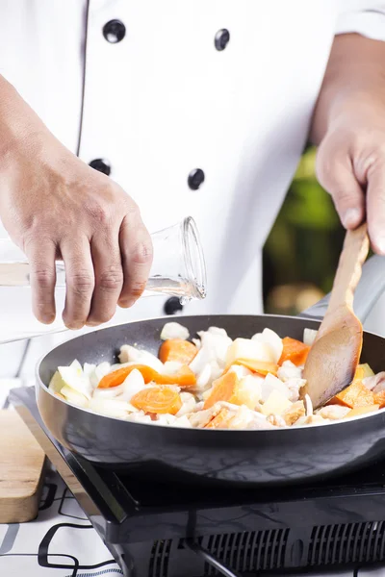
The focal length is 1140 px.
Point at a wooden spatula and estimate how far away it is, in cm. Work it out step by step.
Position in the image: (338, 328)
Edges: (320, 405), (363, 224)
Size in the image = √((363 - 320)² + (405 - 224)²) = 186 px
Real size ≈ 16.5 cm
Distance = focal length · real size / size in the image = 1140 · 16.5 / 186 = 101.1 cm
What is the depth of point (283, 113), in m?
1.371
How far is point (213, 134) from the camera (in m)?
1.309
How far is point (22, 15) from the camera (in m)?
1.187
